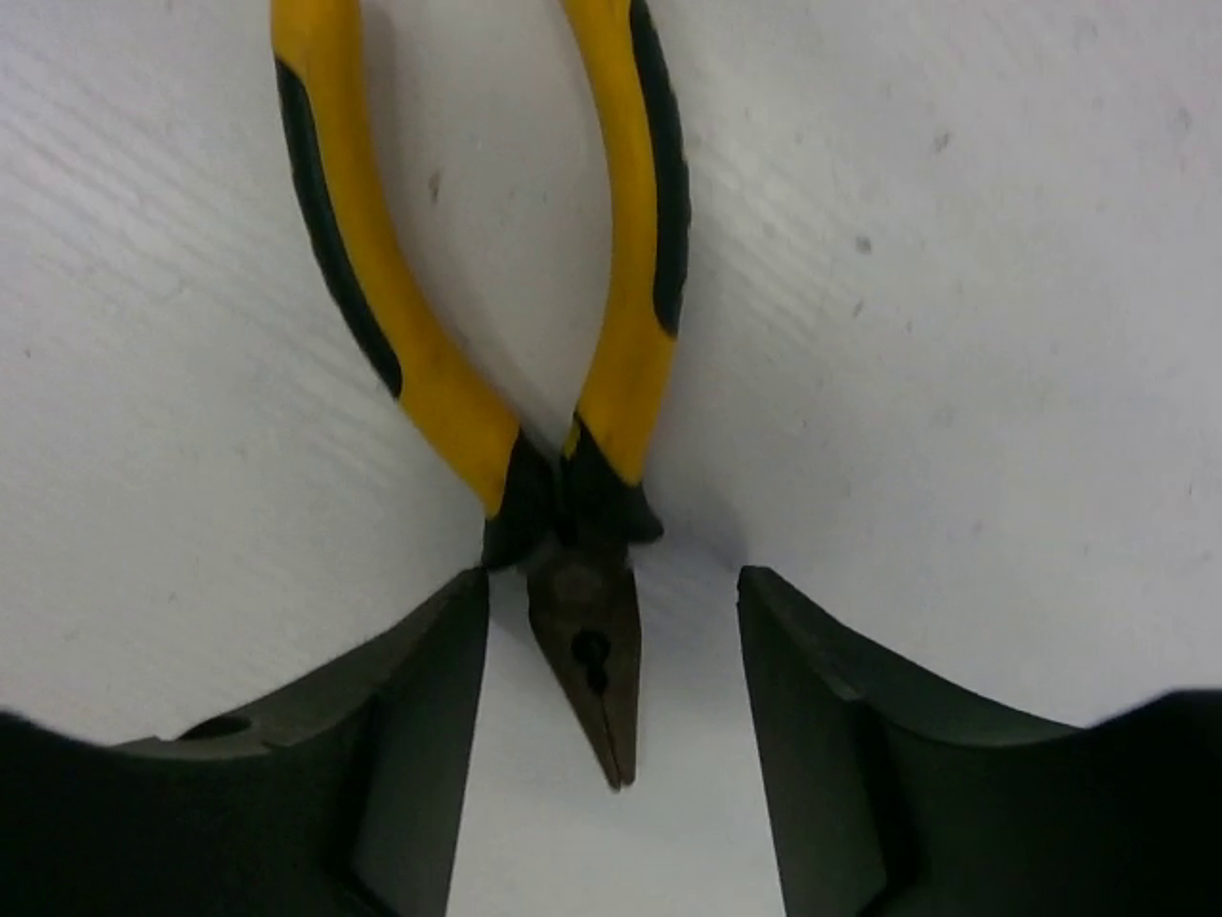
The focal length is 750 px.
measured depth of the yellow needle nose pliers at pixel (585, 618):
14 centimeters
